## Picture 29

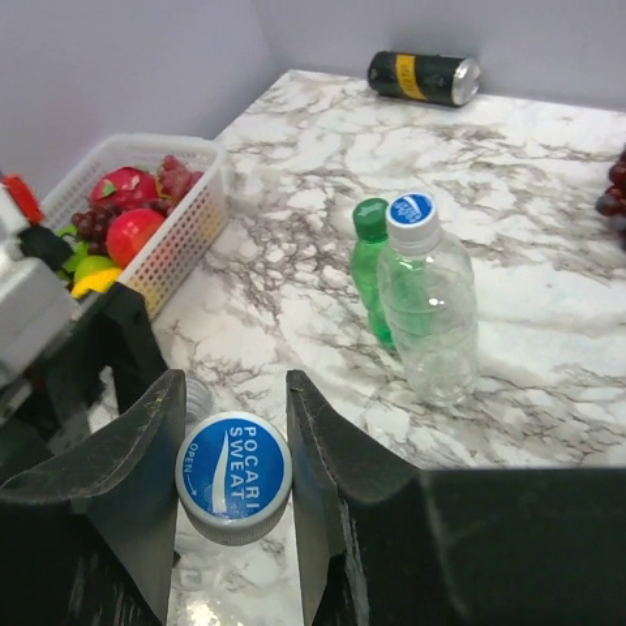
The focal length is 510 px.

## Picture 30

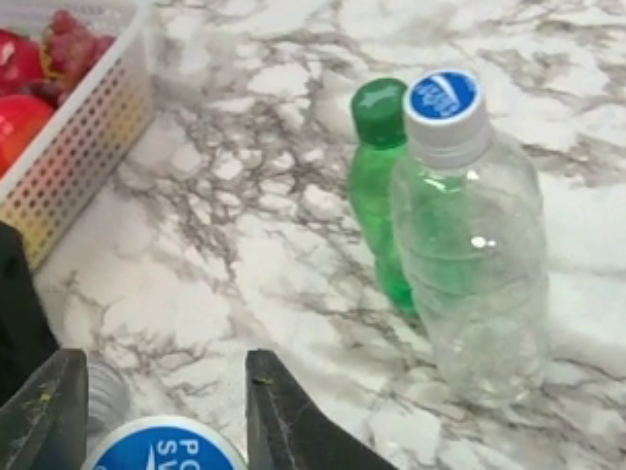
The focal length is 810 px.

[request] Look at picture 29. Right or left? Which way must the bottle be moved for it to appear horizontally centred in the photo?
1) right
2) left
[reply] 2
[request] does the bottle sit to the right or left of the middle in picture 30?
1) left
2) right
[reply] 2
